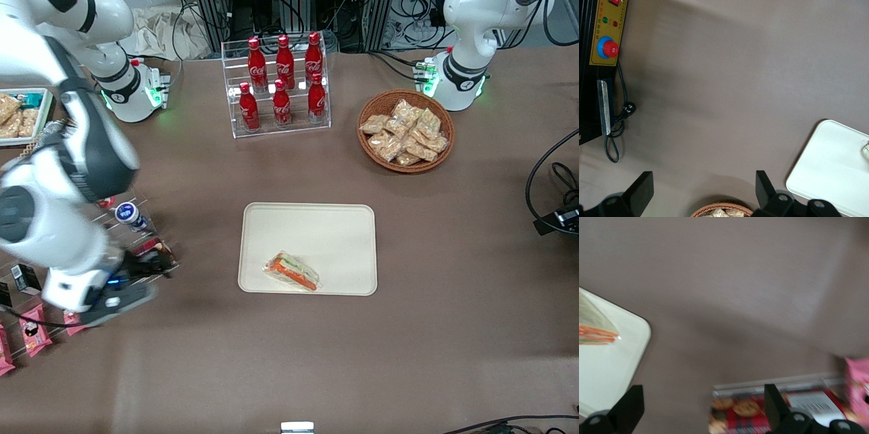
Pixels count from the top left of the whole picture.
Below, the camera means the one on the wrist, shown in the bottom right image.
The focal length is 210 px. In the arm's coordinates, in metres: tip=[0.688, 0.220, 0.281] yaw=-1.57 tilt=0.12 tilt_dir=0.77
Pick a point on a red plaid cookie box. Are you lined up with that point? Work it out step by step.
Red plaid cookie box: pixel (760, 416)
Where the gripper would land: (726, 334)
Offset right in the image ≈ 0.059 m
Offset up in the image ≈ -0.127 m
Image right, in the arm's axes = (cos(yaw), sin(yaw)) = (cos(-1.57), sin(-1.57)) = (0.001, -1.000)
Image up, in the arm's axes = (-sin(yaw), cos(yaw)) = (1.000, 0.001)
Move = offset right × image right + offset up × image up = 0.059 × (0.001, -1.000) + (-0.127) × (1.000, 0.001) = (-0.127, -0.059) m
Target = tip + move = (0.688, 0.220) + (-0.127, -0.059) = (0.561, 0.161) m
Length of the move = √((-0.127)² + (-0.059)²) = 0.140 m
Lined up (within 0.02 m)? 0.140 ≥ 0.02, so no
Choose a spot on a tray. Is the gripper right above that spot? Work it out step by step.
Tray: pixel (594, 373)
Where the gripper would land: (726, 334)
Offset right in the image ≈ -0.306 m
Offset up in the image ≈ -0.088 m
Image right, in the arm's axes = (cos(yaw), sin(yaw)) = (cos(-1.57), sin(-1.57)) = (0.001, -1.000)
Image up, in the arm's axes = (-sin(yaw), cos(yaw)) = (1.000, 0.001)
Move = offset right × image right + offset up × image up = -0.306 × (0.001, -1.000) + (-0.088) × (1.000, 0.001) = (-0.088, 0.306) m
Target = tip + move = (0.688, 0.220) + (-0.088, 0.306) = (0.600, 0.526) m
Length of the move = √((-0.088)² + 0.306²) = 0.318 m
Lined up (within 0.02 m)? 0.318 ≥ 0.02, so no
